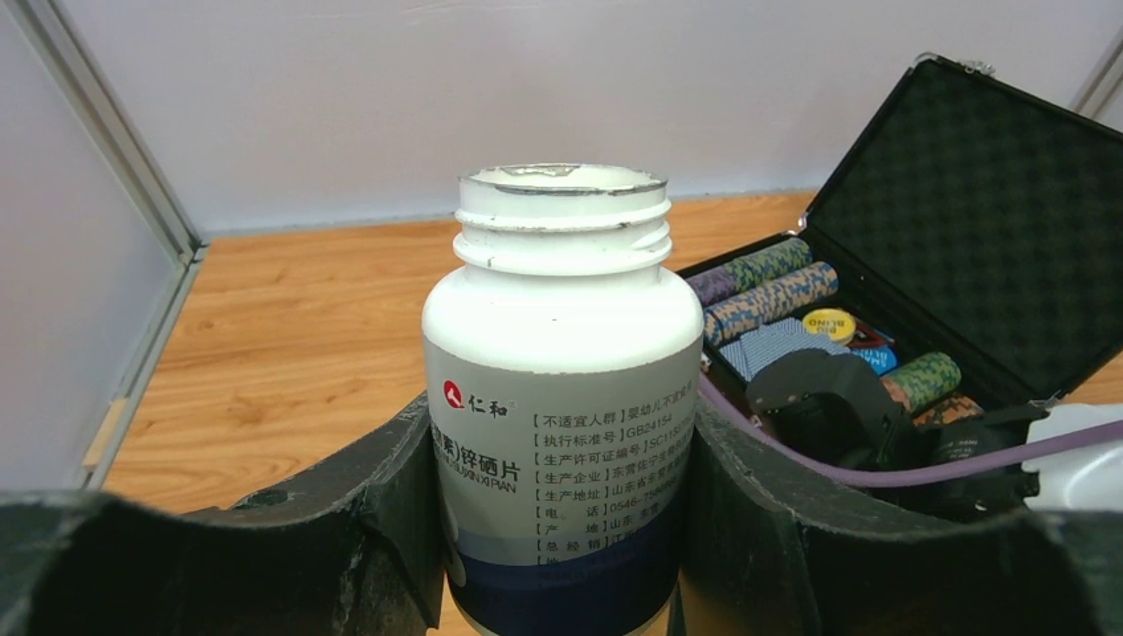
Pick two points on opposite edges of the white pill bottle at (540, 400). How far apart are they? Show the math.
Actual span ≈ 4.4 cm
Opposite edges: (429, 400), (694, 400)
Span in the image = 694 - 429 = 265 px
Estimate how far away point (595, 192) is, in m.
0.081
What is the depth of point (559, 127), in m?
0.688
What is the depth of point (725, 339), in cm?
54.7
